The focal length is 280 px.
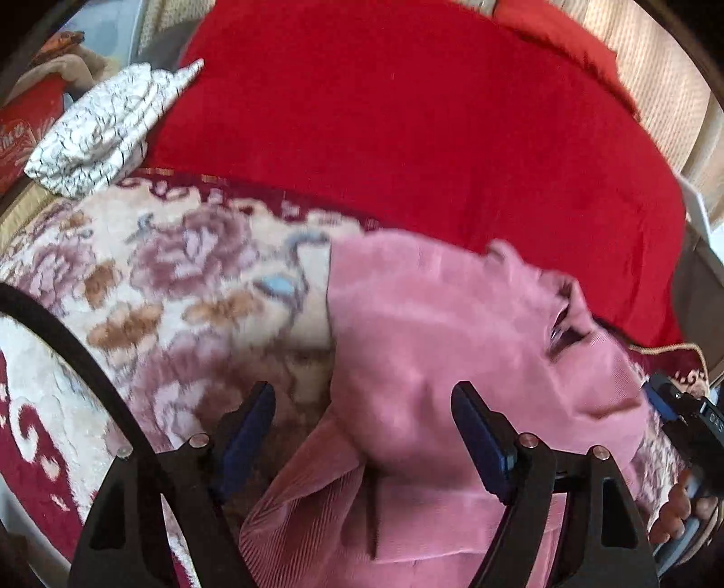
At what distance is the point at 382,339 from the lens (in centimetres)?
16.4

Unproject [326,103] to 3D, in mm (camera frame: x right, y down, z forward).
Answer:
(-52, -313, 330)

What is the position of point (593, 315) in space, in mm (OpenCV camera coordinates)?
(436, 9, 385)

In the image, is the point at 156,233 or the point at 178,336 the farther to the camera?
the point at 156,233

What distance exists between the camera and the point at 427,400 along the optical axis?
143 millimetres

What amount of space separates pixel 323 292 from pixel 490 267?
0.651ft

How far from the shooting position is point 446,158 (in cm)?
35.0

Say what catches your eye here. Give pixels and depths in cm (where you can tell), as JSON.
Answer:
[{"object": "floral blanket", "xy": [159, 290], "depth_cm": 18.1}, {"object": "red quilt", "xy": [407, 127], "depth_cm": 33.9}, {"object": "folded white patterned cloth", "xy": [104, 131]}, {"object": "pink corduroy jacket", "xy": [444, 362]}]

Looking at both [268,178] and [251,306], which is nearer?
[251,306]

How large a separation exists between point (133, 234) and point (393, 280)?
27.5 cm

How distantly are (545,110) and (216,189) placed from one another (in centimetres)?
55.8

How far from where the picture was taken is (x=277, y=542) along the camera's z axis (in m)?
0.085

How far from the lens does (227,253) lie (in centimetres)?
22.8

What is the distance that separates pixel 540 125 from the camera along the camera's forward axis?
1.057ft

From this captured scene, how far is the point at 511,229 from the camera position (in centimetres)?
36.8

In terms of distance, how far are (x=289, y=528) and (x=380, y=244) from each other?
21.5 cm

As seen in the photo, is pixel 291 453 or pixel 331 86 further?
pixel 331 86

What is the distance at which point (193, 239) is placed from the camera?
0.756 ft
